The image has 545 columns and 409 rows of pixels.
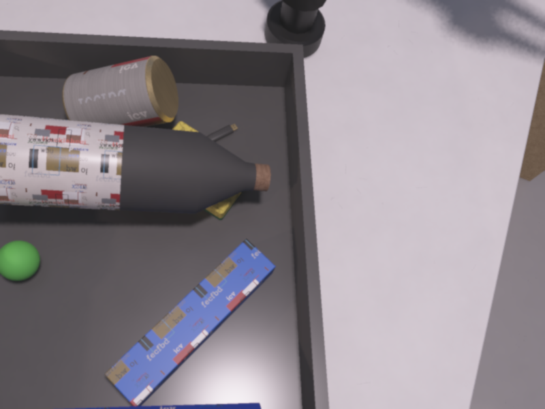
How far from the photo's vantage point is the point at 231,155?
57.8 centimetres

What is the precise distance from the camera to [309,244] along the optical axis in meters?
0.567

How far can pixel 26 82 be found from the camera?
0.676 meters

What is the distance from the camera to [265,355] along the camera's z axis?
58.9 cm

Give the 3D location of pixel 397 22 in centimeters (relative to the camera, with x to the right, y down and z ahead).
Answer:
(18.2, -26.5, 79.1)

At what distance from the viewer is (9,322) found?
0.569 meters

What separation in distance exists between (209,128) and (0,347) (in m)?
0.338

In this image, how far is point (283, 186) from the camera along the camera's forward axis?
0.667 m

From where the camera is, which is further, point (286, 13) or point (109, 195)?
point (286, 13)

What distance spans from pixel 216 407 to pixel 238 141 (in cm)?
32.7

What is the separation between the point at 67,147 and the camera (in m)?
0.512

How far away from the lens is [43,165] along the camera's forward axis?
50.5cm

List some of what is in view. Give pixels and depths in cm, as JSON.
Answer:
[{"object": "can", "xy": [122, 94], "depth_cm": 58.3}, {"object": "bottle", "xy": [118, 167], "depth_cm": 52.2}, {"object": "box", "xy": [189, 324], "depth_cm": 55.9}, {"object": "plug", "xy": [222, 132], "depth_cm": 67.6}]

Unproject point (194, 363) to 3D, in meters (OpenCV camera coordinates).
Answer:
(-0.083, 0.169, 0.577)

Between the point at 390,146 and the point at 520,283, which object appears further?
the point at 520,283

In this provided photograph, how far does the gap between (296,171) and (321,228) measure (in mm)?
80

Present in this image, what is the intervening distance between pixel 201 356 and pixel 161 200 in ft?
0.570
